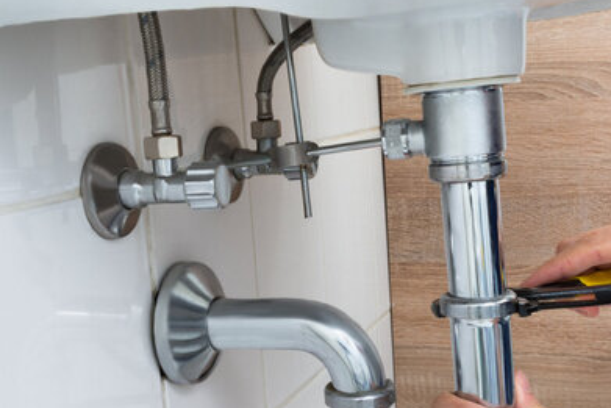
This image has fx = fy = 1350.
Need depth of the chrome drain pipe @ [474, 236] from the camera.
around 71.5cm
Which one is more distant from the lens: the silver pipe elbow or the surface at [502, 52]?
the silver pipe elbow
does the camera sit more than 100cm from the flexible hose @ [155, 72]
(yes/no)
no
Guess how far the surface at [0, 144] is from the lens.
around 66.7cm
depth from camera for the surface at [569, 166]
around 119.6cm
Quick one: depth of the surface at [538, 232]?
around 122.1cm
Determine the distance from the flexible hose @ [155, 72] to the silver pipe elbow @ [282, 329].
around 16.9cm
